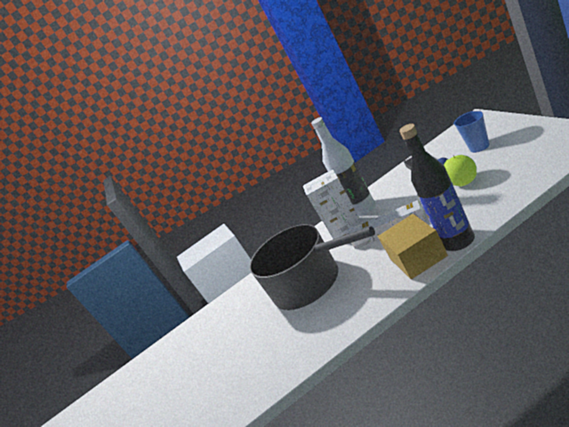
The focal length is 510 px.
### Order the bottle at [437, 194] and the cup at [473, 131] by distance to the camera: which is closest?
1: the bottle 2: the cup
1

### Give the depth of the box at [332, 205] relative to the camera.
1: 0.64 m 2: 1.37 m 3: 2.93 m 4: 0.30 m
2

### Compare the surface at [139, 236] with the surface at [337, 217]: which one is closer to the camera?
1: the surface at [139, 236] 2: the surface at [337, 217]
2

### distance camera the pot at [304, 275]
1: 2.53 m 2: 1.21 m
2

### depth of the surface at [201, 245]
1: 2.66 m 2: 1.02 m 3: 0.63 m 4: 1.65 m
1

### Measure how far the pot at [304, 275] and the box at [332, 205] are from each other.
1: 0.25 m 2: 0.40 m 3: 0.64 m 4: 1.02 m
1

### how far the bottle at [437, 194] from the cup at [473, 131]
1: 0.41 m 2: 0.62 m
1

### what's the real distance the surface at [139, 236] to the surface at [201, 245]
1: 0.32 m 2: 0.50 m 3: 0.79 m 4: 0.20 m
1

